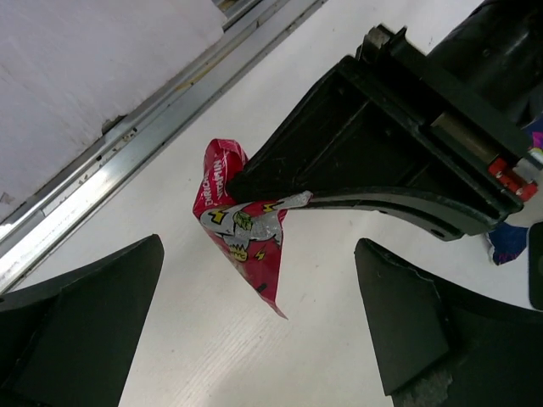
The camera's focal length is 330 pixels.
| true distance the spot at (92,36) to the spot at (87,36) | 0.3cm |
| true distance the spot at (220,302) to the spot at (81,169) | 17.4cm |
| true distance the spot at (499,288) to the spot at (5,107) | 63.6cm |
| the spot at (499,288) farther than the spot at (92,36) by | 20.5cm |
| foreground pick, the spot at (243,307) vs the spot at (81,169) | the spot at (81,169) |
